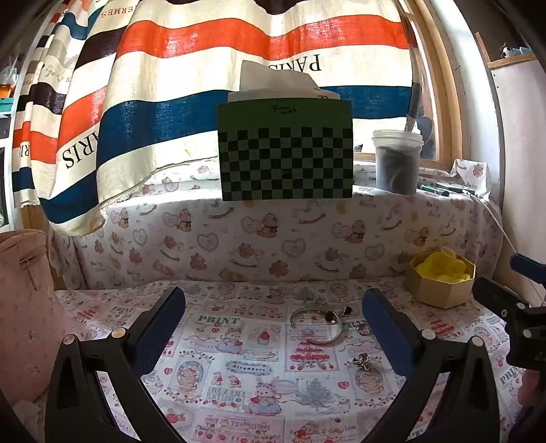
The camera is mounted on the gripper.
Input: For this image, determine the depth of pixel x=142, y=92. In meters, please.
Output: 0.192 m.
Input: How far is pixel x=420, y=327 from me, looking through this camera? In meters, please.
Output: 0.194 m.
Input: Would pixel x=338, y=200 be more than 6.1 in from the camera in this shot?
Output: Yes.
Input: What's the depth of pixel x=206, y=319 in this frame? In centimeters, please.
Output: 24.3 cm.
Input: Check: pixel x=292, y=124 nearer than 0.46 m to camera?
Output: Yes.
